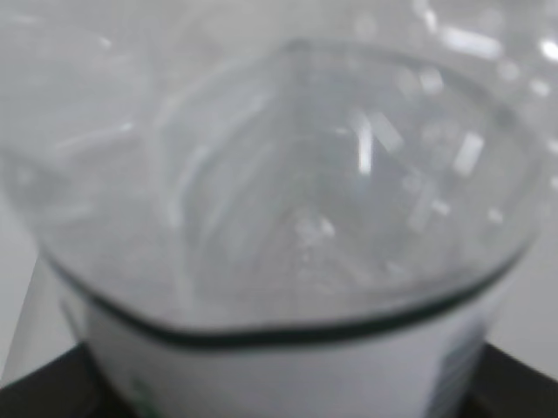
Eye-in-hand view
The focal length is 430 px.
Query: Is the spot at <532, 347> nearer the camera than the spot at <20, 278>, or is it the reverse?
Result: the spot at <532, 347>
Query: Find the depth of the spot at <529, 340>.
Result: 26.3 centimeters
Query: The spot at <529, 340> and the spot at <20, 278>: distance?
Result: 38.0 centimeters
